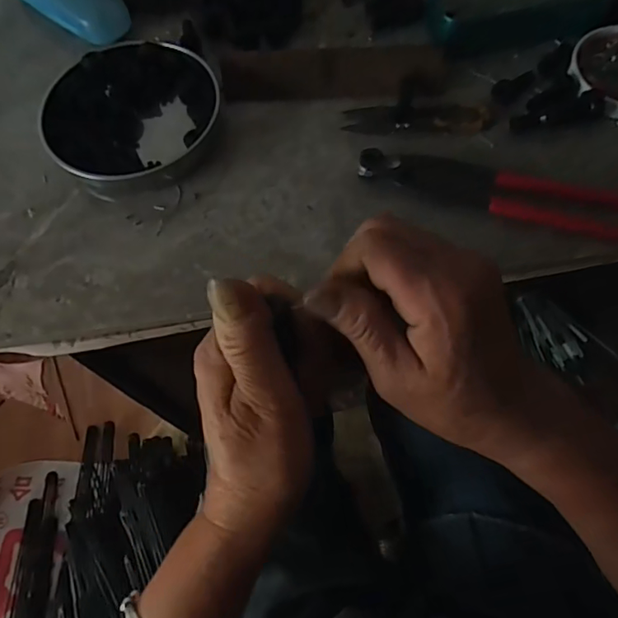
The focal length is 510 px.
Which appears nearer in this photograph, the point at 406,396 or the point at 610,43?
the point at 406,396

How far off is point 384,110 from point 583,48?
0.592 feet

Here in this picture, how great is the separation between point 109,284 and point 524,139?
34.2 centimetres

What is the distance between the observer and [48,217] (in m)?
0.399

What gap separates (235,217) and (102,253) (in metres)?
0.102

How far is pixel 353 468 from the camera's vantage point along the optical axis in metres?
0.493

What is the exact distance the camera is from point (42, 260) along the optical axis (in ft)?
1.251

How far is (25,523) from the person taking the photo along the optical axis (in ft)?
3.416

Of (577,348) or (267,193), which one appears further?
(577,348)

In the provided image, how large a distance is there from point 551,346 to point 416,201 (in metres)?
0.875

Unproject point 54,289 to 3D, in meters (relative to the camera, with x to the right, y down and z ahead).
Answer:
(-0.185, -0.014, 0.370)

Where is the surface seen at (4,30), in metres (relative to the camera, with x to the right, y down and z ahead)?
(-0.295, -0.270, 0.494)

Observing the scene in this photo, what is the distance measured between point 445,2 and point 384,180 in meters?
0.196

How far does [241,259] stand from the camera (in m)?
0.374

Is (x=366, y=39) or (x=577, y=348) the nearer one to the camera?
(x=366, y=39)

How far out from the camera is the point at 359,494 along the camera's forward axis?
485mm

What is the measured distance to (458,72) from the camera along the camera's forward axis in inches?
16.87

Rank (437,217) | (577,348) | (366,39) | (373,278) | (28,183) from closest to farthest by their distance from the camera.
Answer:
(373,278) → (437,217) → (28,183) → (366,39) → (577,348)

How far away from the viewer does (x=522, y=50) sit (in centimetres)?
45.6

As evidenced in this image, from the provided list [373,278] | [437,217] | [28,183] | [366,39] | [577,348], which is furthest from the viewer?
[577,348]

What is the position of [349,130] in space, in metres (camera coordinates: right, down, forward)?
(0.034, -0.147, 0.419)

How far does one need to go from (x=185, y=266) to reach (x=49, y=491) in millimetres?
916

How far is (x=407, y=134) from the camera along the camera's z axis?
1.349ft
